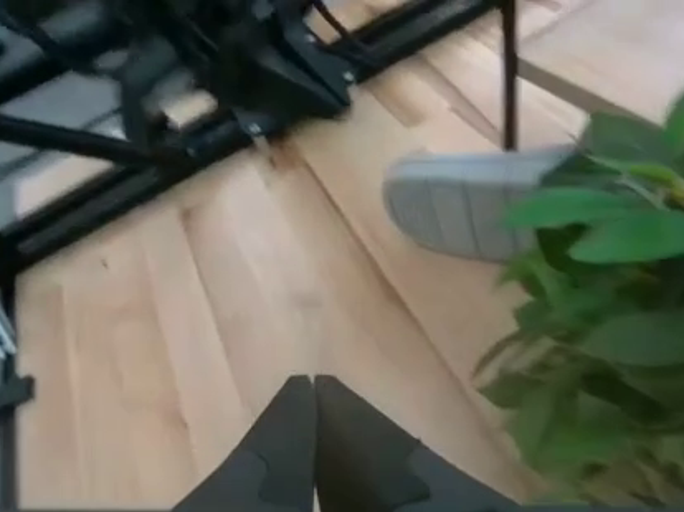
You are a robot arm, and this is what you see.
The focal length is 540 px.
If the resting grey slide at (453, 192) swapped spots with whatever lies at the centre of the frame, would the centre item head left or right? right
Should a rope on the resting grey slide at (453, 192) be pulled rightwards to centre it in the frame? no
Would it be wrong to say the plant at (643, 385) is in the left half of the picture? yes
